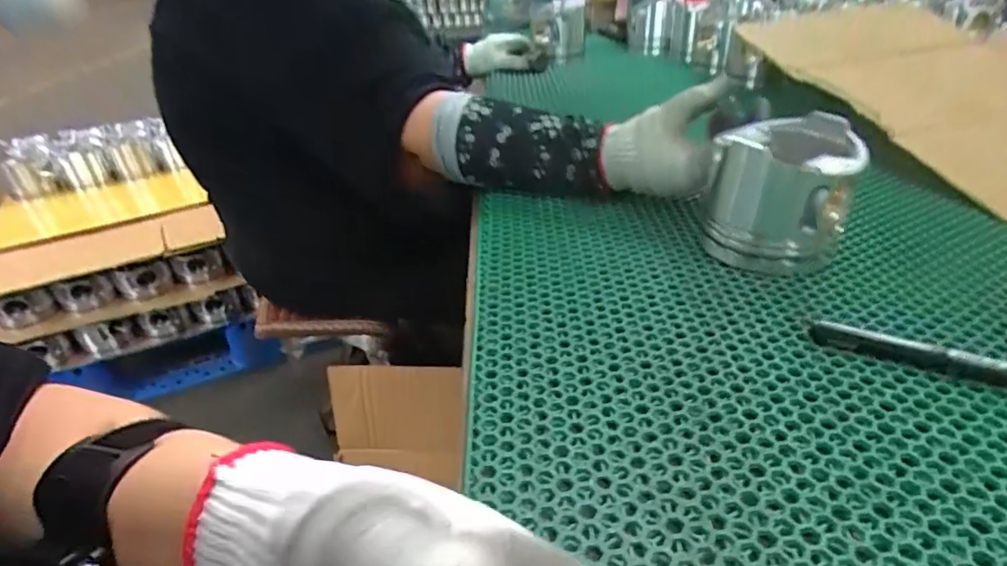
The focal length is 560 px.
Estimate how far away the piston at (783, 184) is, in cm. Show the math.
Opposite edges: (700, 200), (853, 200)
True span ~ 12.9 cm
Span in pixels = 853 - 700 = 153 px
Depth = focal length * true span / span in pixels = 560 * 12.9 / 153 = 47.2 cm
